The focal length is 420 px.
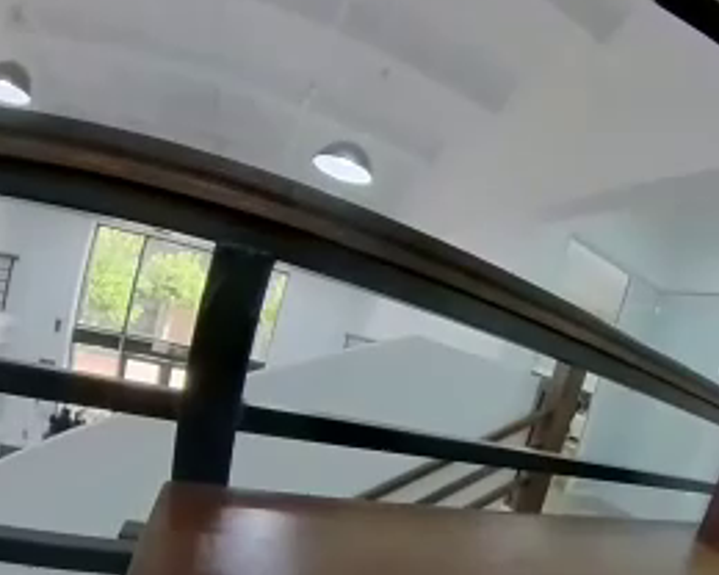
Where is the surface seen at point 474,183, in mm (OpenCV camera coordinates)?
(1054, -1053, 4209)

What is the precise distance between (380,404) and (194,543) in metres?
1.89

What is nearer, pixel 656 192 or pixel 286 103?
pixel 656 192

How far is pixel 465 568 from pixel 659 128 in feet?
8.62

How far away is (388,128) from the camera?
518.9 centimetres

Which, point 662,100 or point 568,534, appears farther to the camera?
point 662,100

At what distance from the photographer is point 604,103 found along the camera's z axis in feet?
8.68

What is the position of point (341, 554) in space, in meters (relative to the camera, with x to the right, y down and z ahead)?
(-0.028, 0.197, 0.288)

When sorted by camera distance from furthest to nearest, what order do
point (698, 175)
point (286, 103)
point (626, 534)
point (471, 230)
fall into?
point (286, 103)
point (471, 230)
point (698, 175)
point (626, 534)

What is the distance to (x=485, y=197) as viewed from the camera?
385.1cm

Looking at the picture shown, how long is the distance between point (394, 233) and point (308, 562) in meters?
0.34

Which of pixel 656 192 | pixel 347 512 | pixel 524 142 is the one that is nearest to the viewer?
pixel 347 512

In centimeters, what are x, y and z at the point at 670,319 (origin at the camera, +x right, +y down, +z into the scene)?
(298.7, 11.6, 341.9)

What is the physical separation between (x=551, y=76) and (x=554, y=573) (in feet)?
13.54

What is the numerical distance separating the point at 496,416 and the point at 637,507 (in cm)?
212.1

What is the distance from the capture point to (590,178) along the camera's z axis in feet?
8.19

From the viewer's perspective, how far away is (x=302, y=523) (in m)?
0.33

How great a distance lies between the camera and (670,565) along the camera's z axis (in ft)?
1.08

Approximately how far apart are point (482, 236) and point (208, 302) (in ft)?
12.60

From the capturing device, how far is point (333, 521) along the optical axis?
13.62 inches

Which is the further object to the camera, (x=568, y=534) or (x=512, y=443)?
(x=512, y=443)

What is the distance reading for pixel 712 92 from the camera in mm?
1753

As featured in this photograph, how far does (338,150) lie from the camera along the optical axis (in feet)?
12.50
